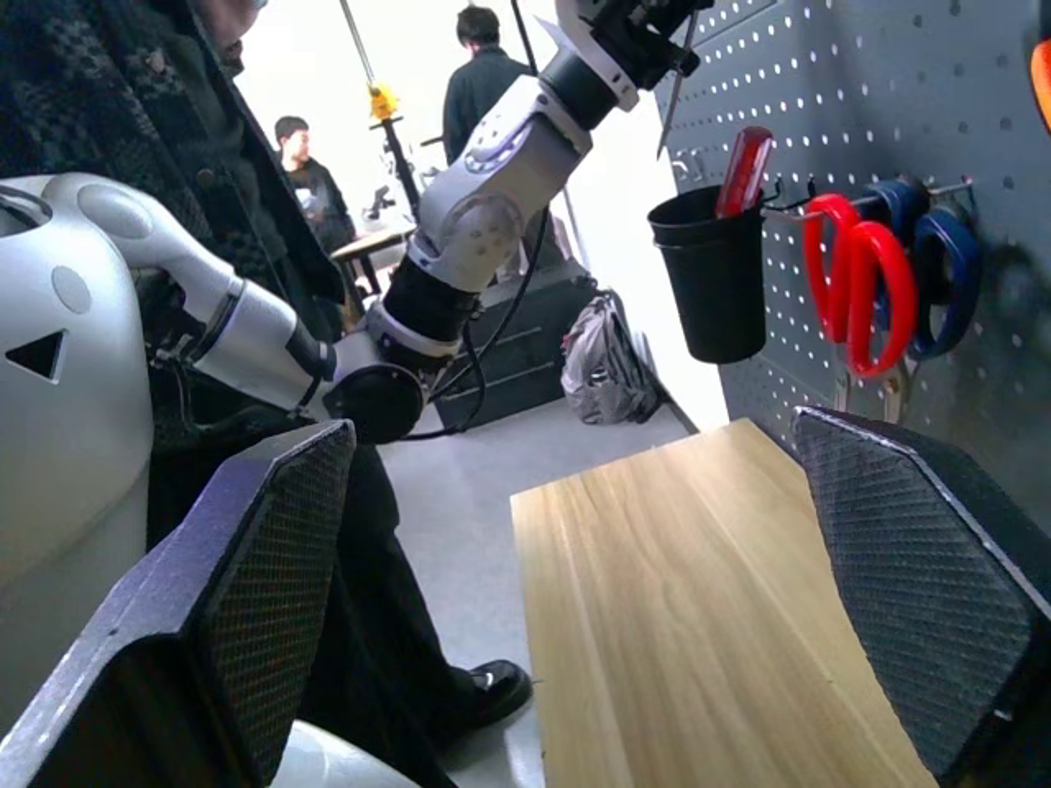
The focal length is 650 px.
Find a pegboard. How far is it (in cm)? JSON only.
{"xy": [871, 91], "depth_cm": 35.2}
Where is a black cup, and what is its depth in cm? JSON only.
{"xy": [713, 255], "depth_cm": 42.9}
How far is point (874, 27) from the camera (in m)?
0.33
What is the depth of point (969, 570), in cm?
6.4
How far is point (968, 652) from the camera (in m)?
0.07
